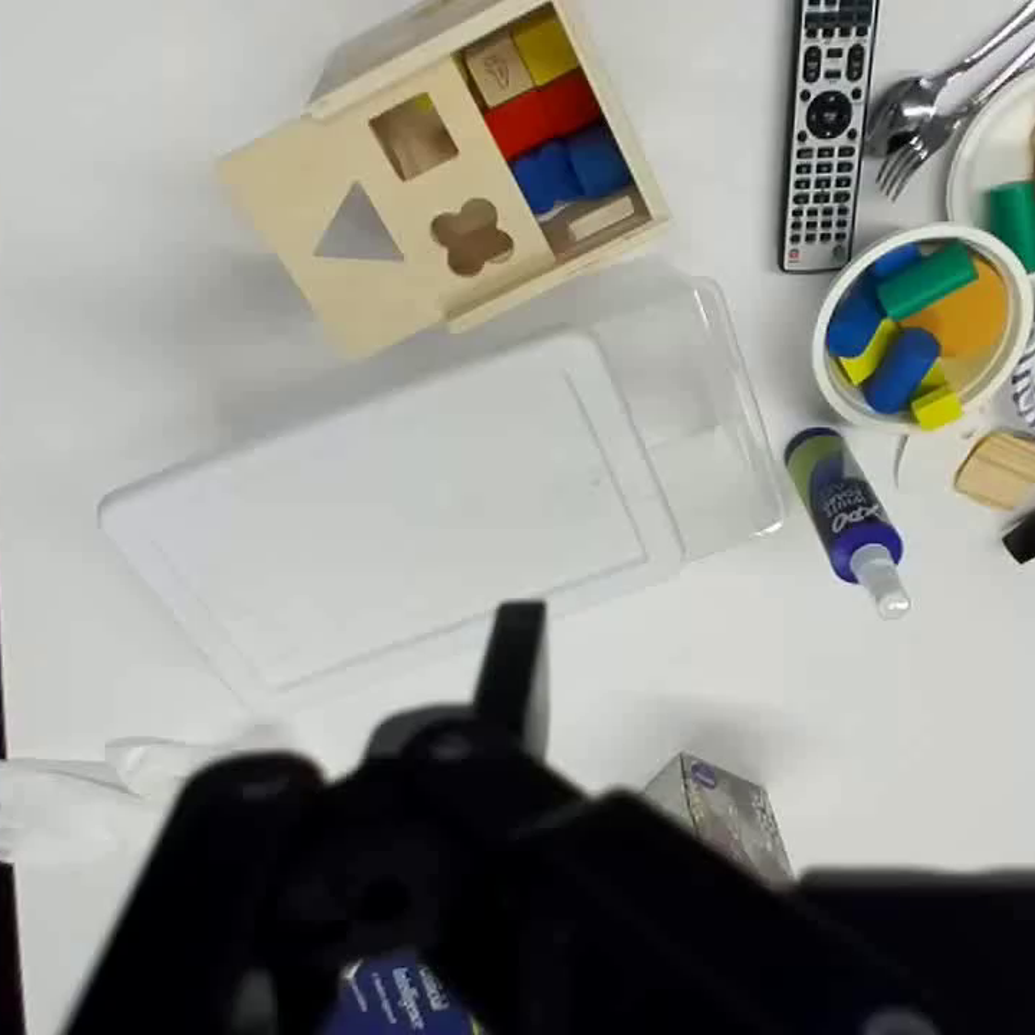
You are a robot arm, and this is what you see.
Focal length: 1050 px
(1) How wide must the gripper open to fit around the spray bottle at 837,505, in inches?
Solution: 1.9 inches
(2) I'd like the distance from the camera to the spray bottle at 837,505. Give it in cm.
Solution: 74.4 centimetres
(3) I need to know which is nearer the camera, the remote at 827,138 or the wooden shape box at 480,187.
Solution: the wooden shape box
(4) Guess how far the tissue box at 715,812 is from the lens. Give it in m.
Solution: 0.959 metres
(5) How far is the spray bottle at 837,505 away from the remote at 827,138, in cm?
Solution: 24.4 centimetres
